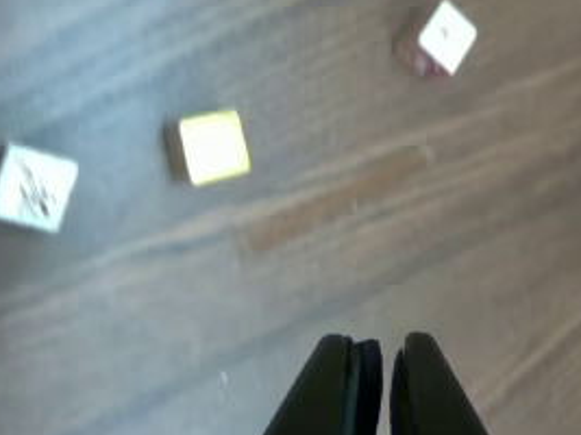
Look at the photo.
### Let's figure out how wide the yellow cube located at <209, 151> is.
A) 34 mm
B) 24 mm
A

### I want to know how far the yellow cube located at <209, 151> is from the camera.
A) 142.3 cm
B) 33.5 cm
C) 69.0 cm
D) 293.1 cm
B

